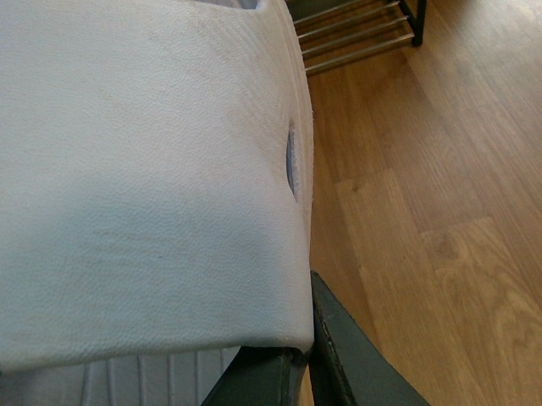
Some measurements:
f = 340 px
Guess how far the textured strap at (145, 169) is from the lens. 5.9 cm
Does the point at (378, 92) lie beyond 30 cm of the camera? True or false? True
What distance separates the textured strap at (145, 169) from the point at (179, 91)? 1.7 cm
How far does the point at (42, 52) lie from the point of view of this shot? 6.1 cm
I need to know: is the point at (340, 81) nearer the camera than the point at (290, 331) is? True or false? False
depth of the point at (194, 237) 5.9 cm
